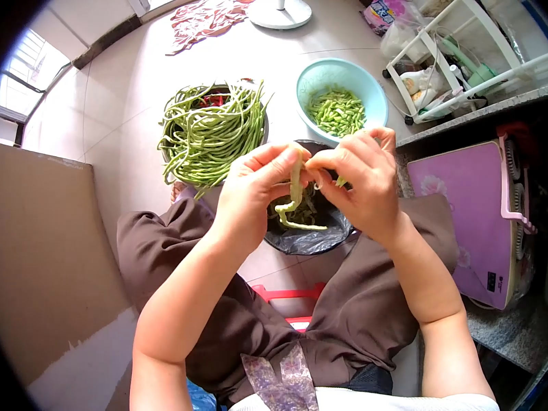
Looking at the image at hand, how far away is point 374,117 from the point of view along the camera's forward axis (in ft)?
2.219

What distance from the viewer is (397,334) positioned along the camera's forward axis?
0.280m

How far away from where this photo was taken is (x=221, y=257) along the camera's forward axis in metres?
0.192

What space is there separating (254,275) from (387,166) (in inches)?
25.19

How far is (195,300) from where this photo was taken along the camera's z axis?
0.638 feet

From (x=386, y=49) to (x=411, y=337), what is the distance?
1103 mm

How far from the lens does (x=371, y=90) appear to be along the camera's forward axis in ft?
2.131

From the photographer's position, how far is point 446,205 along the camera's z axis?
311 millimetres

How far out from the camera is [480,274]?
35.7 cm

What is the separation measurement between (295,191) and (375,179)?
99 mm

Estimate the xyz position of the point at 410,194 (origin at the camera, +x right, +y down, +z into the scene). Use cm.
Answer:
(46.6, -4.1, 61.4)

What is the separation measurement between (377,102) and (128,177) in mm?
1011

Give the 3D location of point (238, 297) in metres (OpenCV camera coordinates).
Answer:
(-0.088, 0.219, 0.466)

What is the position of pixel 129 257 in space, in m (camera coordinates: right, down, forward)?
(-0.203, 0.069, 0.236)

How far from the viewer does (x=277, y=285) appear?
723mm

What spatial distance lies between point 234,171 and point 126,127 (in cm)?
83.4

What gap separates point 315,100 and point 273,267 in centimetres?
65.2

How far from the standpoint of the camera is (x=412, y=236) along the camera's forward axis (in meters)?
0.205
